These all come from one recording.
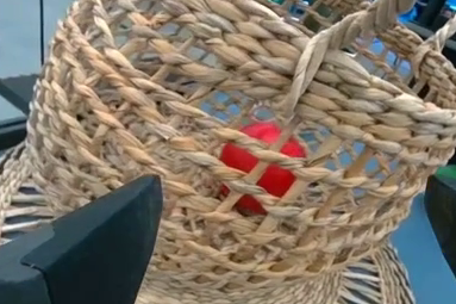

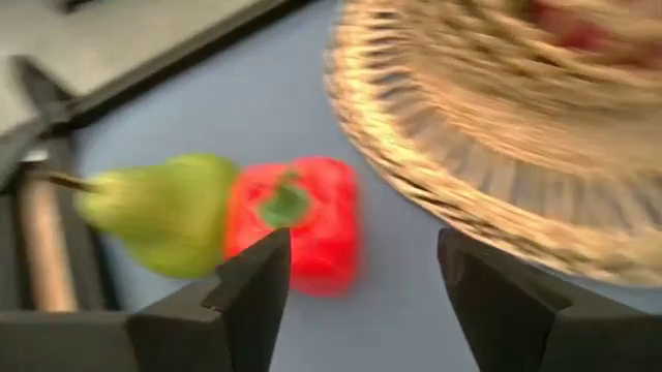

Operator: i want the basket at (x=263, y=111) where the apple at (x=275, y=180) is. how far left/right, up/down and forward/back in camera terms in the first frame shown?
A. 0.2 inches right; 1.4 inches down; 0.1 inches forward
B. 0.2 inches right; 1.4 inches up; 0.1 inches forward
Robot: A
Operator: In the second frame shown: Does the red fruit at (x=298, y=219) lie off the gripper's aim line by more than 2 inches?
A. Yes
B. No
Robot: B
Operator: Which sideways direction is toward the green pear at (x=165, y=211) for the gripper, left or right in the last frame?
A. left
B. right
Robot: A
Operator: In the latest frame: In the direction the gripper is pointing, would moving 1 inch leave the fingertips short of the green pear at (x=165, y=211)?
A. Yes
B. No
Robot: A
